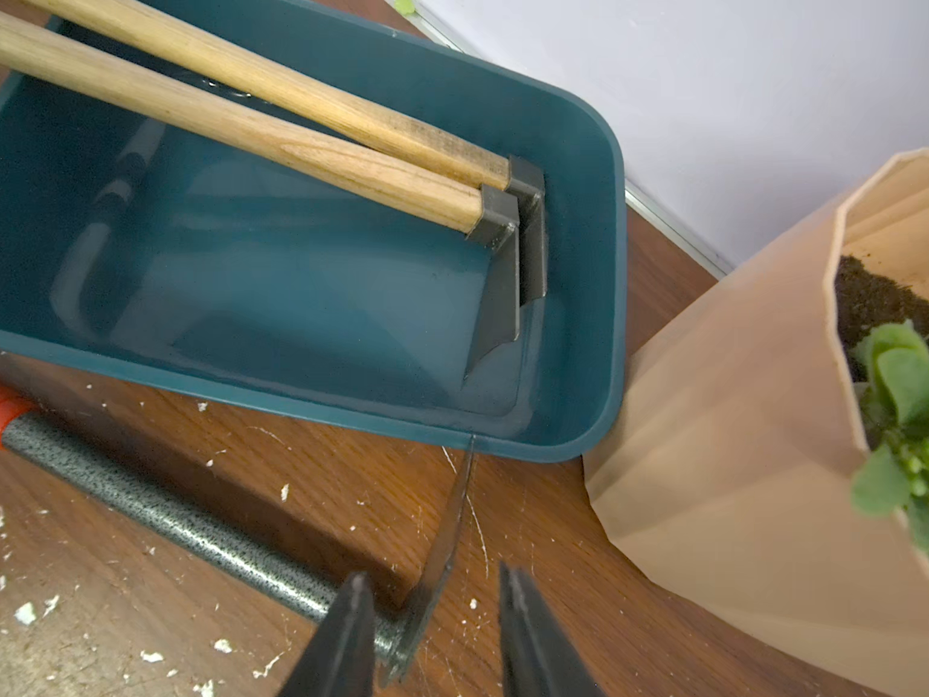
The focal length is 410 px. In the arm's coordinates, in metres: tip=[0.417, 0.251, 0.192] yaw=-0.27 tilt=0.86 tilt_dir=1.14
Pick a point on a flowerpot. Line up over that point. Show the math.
Flowerpot: pixel (735, 407)
Where the gripper would land: (386, 563)
Error right in the picture: about 0.111 m
Error up in the picture: about 0.055 m
Picture right, in the arm's axes = (cos(yaw), sin(yaw)) = (cos(-0.27), sin(-0.27)) = (0.964, -0.267)
Picture up, in the arm's axes = (-sin(yaw), cos(yaw)) = (0.267, 0.964)
Move = error right * picture right + error up * picture up = 0.111 * (0.964, -0.267) + 0.055 * (0.267, 0.964) = (0.122, 0.023) m
New position = tip + move = (0.417, 0.251) + (0.122, 0.023) = (0.539, 0.274) m
Distance to move = sqrt(0.122^2 + 0.023^2) = 0.124 m
Lined up before moving (within 0.02 m)? 0.124 >= 0.02, so no
